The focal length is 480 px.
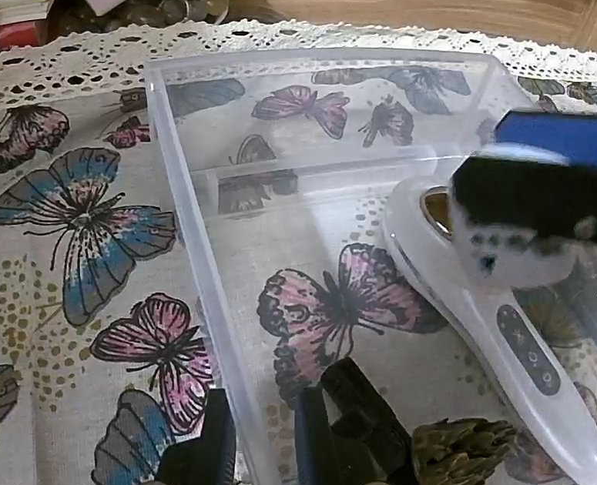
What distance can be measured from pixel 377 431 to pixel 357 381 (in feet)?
0.071

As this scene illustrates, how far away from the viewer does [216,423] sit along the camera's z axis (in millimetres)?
94

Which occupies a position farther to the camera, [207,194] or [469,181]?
[207,194]

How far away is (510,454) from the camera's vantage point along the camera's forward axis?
6.45 inches

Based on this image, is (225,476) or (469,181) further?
(469,181)

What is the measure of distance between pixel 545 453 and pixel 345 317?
106 mm

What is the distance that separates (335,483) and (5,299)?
164 millimetres

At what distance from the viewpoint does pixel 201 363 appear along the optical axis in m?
0.171

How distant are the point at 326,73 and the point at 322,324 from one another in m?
0.102

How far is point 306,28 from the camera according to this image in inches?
10.80

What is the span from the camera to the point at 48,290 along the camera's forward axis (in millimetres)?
179

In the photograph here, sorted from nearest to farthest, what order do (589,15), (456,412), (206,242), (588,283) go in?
1. (206,242)
2. (456,412)
3. (588,283)
4. (589,15)

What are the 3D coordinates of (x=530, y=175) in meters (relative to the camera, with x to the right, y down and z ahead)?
(0.056, -0.017, 0.103)

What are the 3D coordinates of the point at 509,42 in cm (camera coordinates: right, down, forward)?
(17.9, -17.1, 34.7)

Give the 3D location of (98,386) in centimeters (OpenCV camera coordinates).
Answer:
(-7.4, 5.3, 15.9)

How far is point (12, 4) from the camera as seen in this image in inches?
7.24

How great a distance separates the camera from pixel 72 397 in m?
0.154

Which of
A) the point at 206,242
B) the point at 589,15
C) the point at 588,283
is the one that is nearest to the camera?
the point at 206,242

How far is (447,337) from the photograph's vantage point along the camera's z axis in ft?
0.635

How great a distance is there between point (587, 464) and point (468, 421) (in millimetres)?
66

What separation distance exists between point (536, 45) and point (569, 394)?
1.053 ft

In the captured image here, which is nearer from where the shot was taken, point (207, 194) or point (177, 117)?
point (177, 117)

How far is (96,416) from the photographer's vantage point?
0.496ft
